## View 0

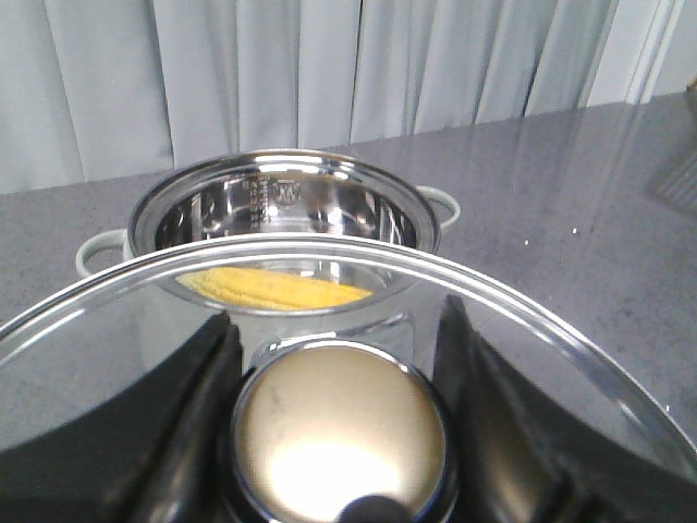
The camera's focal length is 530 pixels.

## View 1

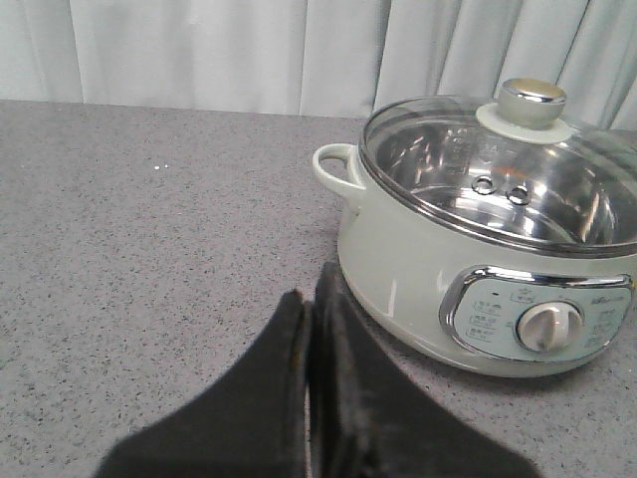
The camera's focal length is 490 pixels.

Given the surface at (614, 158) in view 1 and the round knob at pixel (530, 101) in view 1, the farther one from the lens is the surface at (614, 158) in view 1.
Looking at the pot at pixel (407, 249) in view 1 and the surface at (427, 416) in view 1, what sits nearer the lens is the surface at (427, 416) in view 1.
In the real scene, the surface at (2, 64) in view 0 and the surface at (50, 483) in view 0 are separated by 677 mm, point to point.
